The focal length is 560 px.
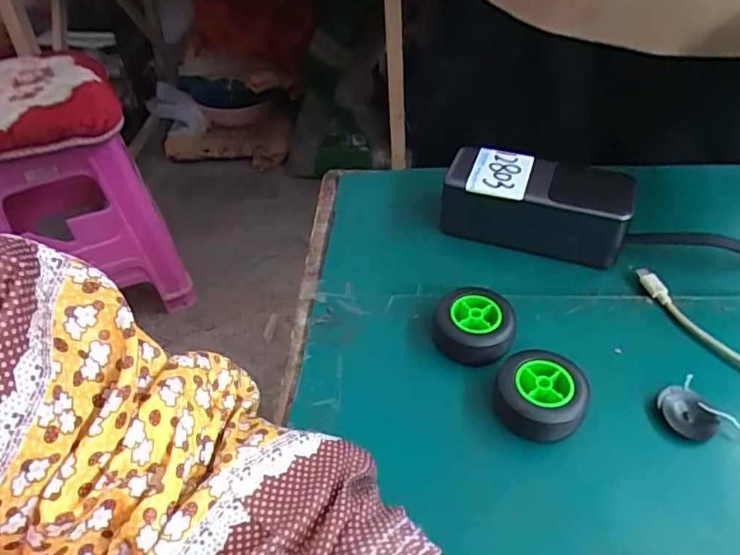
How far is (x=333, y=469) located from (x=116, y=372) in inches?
3.70

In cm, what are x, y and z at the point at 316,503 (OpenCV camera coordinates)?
(-2.1, 8.7, 21.5)

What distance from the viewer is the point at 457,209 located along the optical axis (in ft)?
1.348

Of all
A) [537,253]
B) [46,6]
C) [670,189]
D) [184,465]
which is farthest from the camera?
[46,6]

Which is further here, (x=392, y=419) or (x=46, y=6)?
(x=46, y=6)

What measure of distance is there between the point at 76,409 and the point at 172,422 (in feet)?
0.110

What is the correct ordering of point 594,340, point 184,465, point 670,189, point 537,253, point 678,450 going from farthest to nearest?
point 670,189, point 537,253, point 594,340, point 678,450, point 184,465

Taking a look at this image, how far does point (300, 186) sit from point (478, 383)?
1.280 m

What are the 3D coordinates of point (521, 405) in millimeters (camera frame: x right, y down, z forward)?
(81, 69, 301)

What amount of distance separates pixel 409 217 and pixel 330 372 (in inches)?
6.46

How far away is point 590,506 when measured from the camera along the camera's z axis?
283 mm

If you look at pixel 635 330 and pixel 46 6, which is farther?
pixel 46 6

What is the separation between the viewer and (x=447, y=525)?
0.278 meters

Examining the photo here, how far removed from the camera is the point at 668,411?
310 mm

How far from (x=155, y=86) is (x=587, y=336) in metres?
1.569

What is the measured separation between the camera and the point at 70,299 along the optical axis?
0.203 m

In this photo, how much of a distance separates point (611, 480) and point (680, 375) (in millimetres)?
79

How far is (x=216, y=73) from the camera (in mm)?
1302

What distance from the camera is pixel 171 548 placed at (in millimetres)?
193

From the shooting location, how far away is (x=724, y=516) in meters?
0.271

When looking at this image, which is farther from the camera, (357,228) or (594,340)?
(357,228)

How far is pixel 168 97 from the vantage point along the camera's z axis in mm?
1573

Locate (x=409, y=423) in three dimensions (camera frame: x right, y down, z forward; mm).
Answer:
(22, 82, 317)
